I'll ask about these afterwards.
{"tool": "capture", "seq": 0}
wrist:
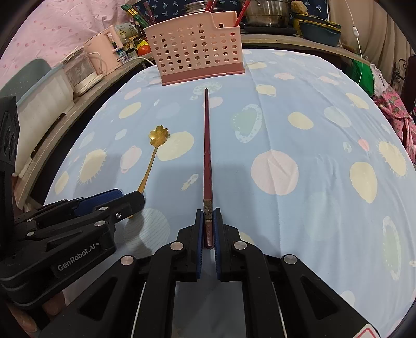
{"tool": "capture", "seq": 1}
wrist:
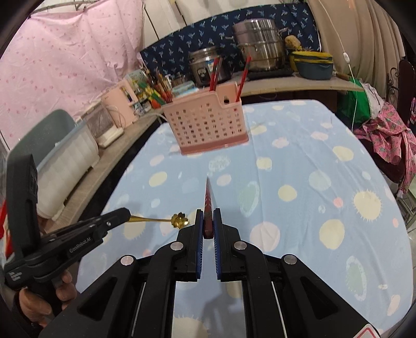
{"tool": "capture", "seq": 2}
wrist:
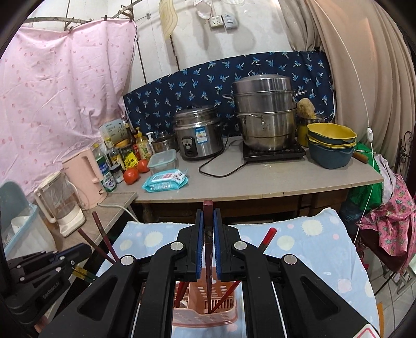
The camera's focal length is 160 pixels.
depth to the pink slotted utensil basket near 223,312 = 0.16 metres
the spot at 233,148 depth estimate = 0.90 metres
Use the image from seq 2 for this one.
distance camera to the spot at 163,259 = 0.06 metres
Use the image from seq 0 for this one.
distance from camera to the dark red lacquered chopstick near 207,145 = 0.17 metres
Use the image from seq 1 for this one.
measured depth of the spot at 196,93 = 0.38 metres
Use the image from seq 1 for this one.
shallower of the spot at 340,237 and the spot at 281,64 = The spot at 340,237
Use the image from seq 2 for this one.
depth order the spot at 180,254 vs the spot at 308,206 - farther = The spot at 308,206
